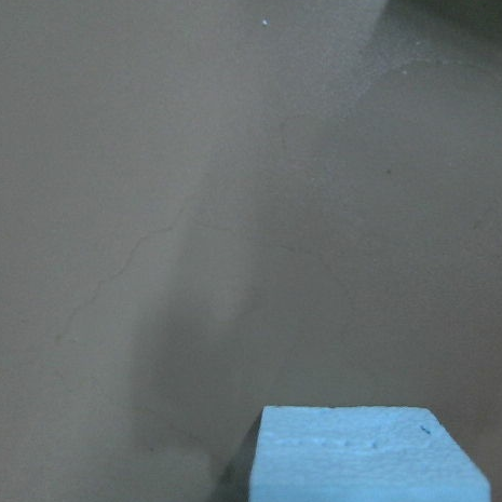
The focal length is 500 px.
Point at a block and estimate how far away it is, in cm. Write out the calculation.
Pixel: (324, 460)
Edge pixels: (254, 460), (470, 460)
Size in the image = 470 - 254 = 216 px
Actual size ≈ 5.6 cm
Depth = focal length · actual size / size in the image = 500 · 5.6 / 216 = 13.0 cm
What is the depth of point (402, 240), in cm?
17.8
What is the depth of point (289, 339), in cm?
17.7
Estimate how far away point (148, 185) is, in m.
0.174
